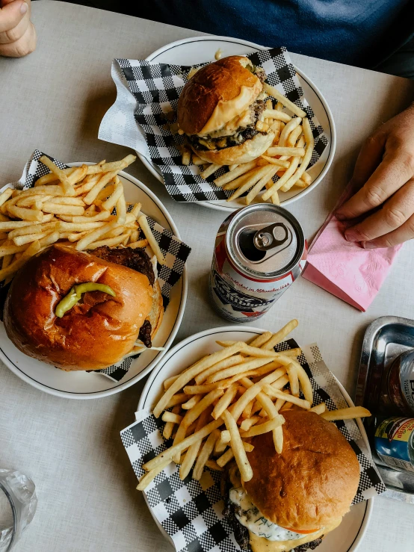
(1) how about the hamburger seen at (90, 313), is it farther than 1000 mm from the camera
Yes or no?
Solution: No
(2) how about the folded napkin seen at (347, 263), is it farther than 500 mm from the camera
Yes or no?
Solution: Yes
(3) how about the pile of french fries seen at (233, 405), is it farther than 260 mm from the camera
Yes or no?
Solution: Yes
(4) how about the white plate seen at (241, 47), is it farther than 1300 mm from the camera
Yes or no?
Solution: No
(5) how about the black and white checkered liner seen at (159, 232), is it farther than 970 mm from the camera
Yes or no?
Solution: No
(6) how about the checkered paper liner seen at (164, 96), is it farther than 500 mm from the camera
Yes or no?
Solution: Yes
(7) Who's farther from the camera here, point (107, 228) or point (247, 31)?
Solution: Point (247, 31)
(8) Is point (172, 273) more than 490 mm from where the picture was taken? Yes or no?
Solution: Yes
